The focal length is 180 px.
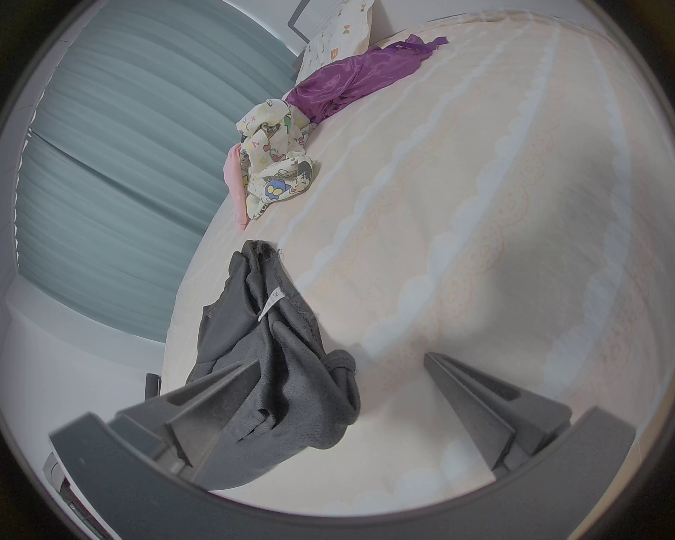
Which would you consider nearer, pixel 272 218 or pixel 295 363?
pixel 295 363

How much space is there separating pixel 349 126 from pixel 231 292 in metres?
0.27

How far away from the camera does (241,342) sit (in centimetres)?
16.2

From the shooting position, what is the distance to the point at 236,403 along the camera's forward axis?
6.6cm

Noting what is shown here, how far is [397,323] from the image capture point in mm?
88

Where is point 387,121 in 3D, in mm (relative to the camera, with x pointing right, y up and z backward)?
(57, 168, -165)

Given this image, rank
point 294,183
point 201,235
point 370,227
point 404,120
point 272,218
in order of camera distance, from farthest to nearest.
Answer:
1. point 201,235
2. point 272,218
3. point 294,183
4. point 404,120
5. point 370,227

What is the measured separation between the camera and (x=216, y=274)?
1.218 ft

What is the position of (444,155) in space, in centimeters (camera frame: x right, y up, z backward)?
(7.6, 8.1, -10.4)

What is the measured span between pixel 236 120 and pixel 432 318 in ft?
5.42

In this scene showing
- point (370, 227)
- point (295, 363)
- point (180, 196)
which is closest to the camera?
point (295, 363)

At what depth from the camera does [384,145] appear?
151mm

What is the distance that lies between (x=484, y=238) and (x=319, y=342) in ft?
0.37

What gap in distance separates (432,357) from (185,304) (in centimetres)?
87.3

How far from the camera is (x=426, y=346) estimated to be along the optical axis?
74mm

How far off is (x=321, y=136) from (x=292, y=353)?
33.5cm

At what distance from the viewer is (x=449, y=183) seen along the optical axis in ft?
0.31

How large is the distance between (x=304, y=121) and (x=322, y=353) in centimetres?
42.6

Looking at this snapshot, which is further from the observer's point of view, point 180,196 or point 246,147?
point 180,196

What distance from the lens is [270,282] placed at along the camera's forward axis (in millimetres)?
171

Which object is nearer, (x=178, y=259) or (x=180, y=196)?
(x=180, y=196)

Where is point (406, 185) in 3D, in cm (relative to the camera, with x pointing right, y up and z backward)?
(5.0, 6.0, -11.7)

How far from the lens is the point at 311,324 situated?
124 mm
